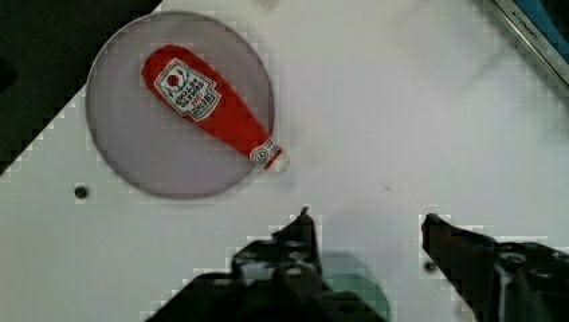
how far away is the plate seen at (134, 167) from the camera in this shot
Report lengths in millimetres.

500 mm.

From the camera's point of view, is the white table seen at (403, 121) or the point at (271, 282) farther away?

The white table seen at (403, 121).

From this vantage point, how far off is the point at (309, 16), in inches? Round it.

20 in.

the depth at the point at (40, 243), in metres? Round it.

0.51 m.

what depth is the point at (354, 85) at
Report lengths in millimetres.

523 mm.

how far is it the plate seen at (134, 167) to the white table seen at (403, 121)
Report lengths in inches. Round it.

13 in.

